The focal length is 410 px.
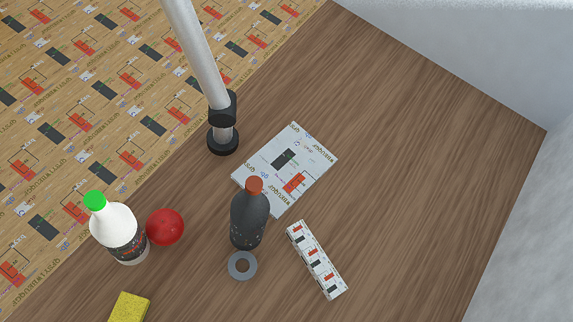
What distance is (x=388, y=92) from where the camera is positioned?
1.201 meters

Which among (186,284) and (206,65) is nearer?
(206,65)

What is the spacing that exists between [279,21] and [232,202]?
195.8cm

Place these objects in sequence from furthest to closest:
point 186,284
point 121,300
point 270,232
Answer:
point 270,232, point 186,284, point 121,300

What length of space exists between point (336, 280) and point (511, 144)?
0.672 m

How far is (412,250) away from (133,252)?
63.2 cm

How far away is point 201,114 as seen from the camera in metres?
2.148

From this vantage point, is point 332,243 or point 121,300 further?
point 332,243

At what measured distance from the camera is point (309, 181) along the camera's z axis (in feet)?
3.363

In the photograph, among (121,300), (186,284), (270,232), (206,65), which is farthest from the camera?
(270,232)

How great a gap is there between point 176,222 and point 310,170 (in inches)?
13.78

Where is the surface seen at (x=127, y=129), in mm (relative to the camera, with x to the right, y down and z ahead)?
(-788, -157, 2055)

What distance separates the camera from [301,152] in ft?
3.472

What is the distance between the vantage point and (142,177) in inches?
76.97

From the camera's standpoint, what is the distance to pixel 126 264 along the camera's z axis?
0.888 metres

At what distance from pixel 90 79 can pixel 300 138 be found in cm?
155.3

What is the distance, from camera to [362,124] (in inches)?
44.80

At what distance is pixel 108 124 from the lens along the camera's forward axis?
6.732 ft

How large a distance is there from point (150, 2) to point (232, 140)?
179.6 centimetres

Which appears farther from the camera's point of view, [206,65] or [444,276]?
[444,276]

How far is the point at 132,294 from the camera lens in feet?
2.745

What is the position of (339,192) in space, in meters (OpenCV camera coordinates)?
(0.132, 0.079, 1.038)

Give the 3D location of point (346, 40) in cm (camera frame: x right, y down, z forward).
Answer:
(18.3, -36.9, 126.9)
